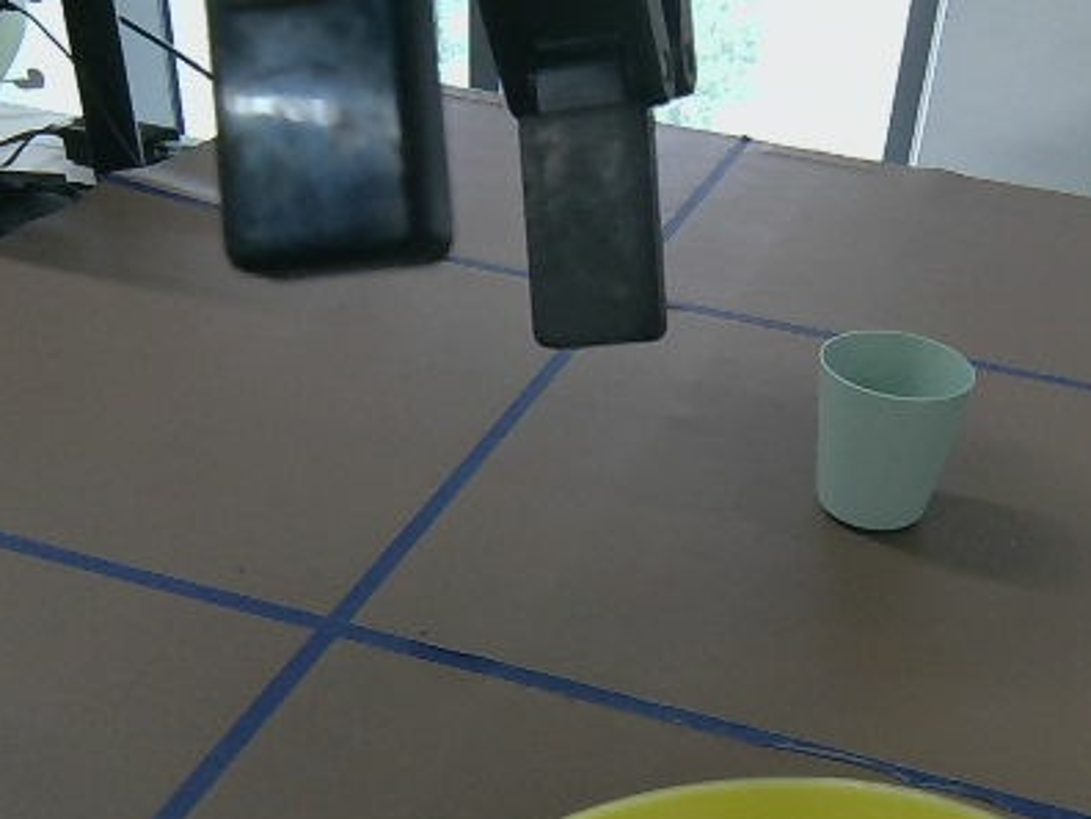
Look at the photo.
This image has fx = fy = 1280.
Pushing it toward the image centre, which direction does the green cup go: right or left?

left

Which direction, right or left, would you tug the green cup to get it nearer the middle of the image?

left

